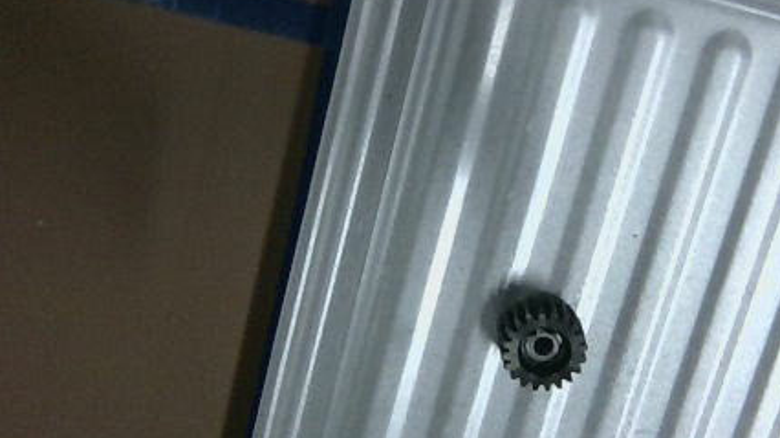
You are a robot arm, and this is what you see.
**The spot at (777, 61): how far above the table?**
Its height is 0.0 centimeters.

